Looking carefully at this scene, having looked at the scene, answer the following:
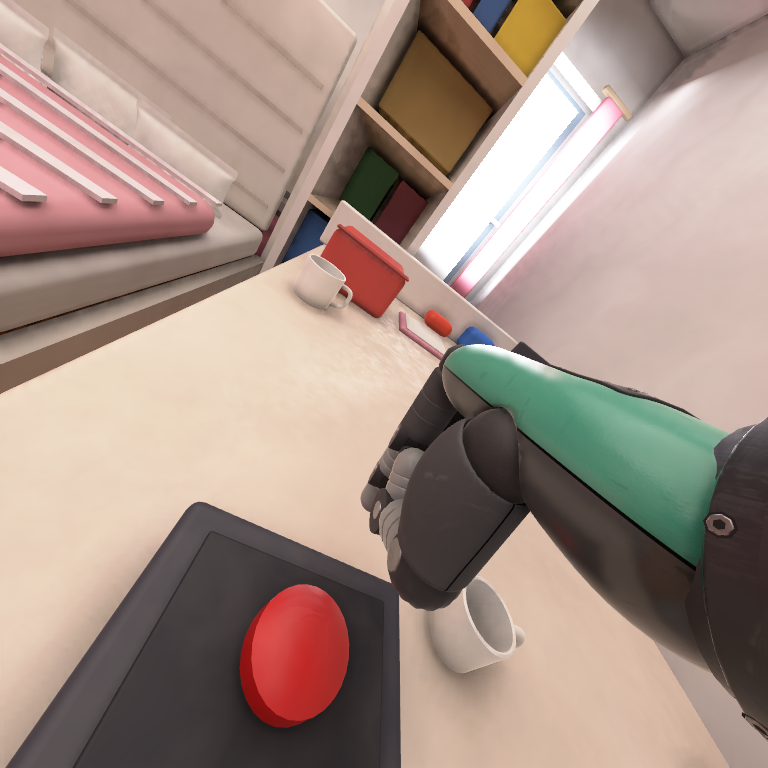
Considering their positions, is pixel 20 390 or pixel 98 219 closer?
pixel 20 390

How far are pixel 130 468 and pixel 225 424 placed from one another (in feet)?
0.32

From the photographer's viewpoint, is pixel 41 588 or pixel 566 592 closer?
pixel 41 588

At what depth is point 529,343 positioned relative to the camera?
1.57 metres

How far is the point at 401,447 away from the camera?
17.8 cm

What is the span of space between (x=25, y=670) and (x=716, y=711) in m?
0.96

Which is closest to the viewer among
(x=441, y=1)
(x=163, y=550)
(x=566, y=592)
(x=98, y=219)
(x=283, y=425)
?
(x=163, y=550)

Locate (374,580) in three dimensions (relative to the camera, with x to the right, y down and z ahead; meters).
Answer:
(-0.008, 0.158, 0.244)

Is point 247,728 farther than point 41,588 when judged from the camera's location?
No

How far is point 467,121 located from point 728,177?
998mm

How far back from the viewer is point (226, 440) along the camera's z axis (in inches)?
12.79

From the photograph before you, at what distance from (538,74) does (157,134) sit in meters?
1.61

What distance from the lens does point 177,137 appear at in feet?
4.66

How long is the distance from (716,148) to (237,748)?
6.949ft

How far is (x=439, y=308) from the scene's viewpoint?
141.4cm

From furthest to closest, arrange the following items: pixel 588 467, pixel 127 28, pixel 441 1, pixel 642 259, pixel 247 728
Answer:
pixel 127 28, pixel 642 259, pixel 441 1, pixel 247 728, pixel 588 467

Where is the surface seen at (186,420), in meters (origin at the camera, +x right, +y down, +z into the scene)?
(-0.204, 0.038, 0.313)

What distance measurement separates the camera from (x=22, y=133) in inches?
31.06

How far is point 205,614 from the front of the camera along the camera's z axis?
6.49 inches

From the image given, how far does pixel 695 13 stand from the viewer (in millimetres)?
1610

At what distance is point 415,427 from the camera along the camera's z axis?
0.562 feet

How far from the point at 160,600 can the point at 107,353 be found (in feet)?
0.88

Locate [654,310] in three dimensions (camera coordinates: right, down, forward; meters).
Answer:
(0.954, -0.259, 1.069)
